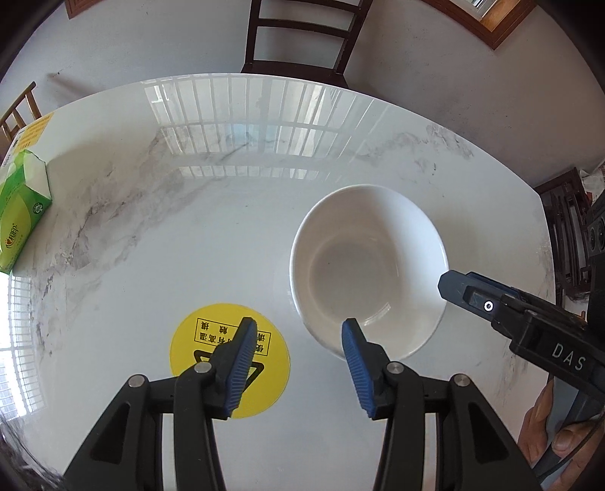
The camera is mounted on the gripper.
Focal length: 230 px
Question: Which one is less deep in the scene, point 469,278 or point 323,261?
Answer: Point 469,278 is in front.

Question: Is point 173,374 farther from the camera than point 266,185, or is it the other way around?
Answer: Point 266,185 is farther.

Question: Between point 468,354 and point 327,230, what's closest to the camera?
Answer: Point 327,230 sits closer.

Question: What's the camera's distance to point 378,313, in centimeters?
Answer: I'd estimate 18.2 cm.

Question: Roughly how far is point 327,230 from point 173,374 in the actual scene, in centimeters?
Answer: 16.7 cm

